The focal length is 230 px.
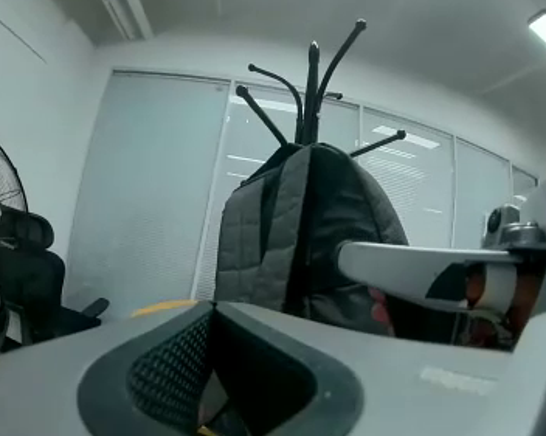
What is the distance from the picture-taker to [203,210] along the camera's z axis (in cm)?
161.6

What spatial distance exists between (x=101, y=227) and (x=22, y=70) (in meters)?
1.263

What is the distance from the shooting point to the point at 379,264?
5.47 inches

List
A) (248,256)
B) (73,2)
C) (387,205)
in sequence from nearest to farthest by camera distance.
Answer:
(387,205), (248,256), (73,2)

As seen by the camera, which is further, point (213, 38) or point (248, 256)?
point (213, 38)

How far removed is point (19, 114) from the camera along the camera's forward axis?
0.811 m

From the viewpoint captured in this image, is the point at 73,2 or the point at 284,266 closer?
the point at 284,266

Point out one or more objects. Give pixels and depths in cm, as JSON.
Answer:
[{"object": "rack", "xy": [314, 96], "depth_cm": 48.8}, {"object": "backpack", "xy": [307, 227], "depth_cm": 32.7}]

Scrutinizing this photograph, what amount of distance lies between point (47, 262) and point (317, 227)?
1009 millimetres

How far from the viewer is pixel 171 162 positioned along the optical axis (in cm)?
156.9

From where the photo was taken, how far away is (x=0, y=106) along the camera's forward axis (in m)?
0.659

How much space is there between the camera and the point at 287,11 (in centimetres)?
173.2

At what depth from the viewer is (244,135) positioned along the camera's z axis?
1.683 m

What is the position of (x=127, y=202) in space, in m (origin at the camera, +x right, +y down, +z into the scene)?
(-1.062, -0.101, 1.503)

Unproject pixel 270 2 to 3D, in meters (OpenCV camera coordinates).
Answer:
(0.098, -1.928, 1.649)

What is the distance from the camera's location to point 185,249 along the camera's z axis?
5.211 feet

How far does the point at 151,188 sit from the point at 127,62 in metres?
1.159

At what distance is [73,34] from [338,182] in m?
2.242
